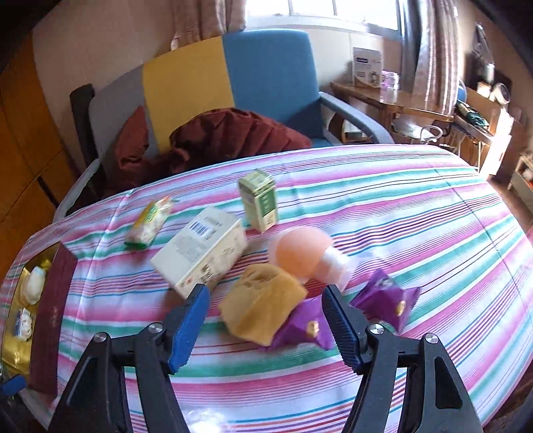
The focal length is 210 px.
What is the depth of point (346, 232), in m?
0.245
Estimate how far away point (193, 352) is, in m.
0.167
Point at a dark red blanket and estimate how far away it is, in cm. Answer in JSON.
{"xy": [230, 133], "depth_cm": 48.3}
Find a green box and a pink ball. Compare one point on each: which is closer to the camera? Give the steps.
Green box: at (260, 198), depth ≈ 22.1 cm
Pink ball: at (301, 251), depth ≈ 19.7 cm
Compare the depths: 19.7 < 22.1
Answer: pink ball
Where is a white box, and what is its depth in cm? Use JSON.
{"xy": [200, 248], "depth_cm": 19.1}
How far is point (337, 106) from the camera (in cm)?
63.4
